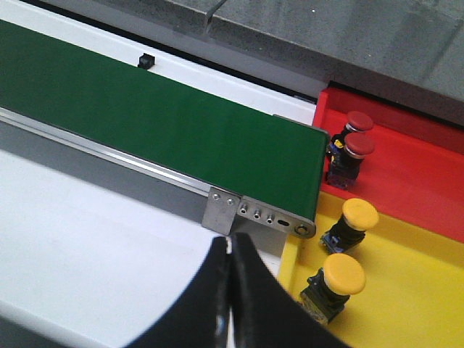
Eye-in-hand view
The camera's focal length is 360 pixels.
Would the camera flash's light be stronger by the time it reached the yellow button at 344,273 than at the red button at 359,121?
Yes.
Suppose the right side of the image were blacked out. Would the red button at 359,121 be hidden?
Yes.
